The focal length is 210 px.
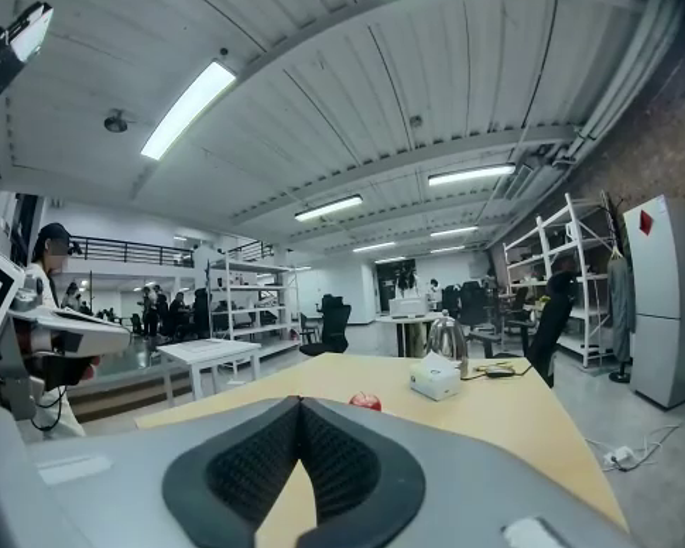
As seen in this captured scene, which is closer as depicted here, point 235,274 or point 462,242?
point 235,274

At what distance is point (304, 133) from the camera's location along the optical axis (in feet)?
7.041

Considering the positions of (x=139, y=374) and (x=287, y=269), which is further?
(x=287, y=269)

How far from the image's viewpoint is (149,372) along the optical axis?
1.937 meters

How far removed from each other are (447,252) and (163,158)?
19.156 ft

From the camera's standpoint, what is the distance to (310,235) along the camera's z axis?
520.4 centimetres

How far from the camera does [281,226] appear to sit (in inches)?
187.67

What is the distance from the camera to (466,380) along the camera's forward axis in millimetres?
639

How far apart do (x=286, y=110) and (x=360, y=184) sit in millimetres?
1844

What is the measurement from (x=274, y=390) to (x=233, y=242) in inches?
237.84

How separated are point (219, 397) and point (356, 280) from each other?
4883mm

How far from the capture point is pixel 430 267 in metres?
5.407

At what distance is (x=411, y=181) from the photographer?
11.539 ft

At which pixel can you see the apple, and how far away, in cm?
(366, 401), 43.8 cm

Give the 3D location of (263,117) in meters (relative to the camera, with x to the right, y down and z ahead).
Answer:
(-0.721, -1.579, 1.796)

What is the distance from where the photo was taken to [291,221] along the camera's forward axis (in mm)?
4568

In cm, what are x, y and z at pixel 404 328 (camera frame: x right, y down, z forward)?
(92.4, 78.2, 307.5)

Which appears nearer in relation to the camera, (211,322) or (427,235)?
(211,322)
